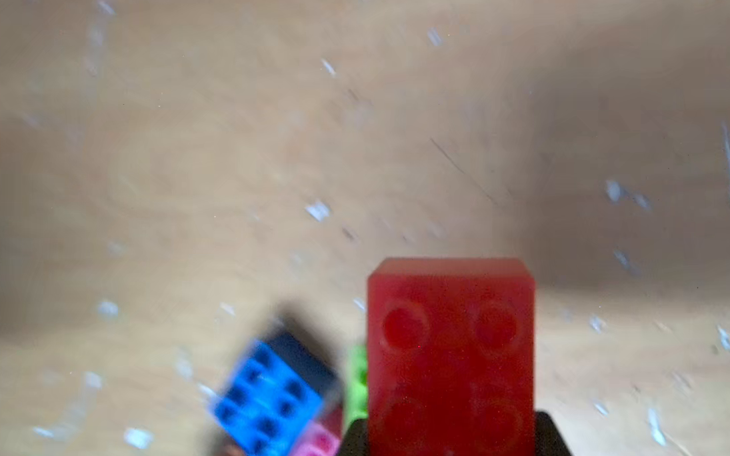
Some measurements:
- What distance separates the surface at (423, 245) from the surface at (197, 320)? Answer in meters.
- Roughly 0.102 m.
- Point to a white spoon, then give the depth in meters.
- White spoon not visible.
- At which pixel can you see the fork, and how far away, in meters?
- No fork in this image.
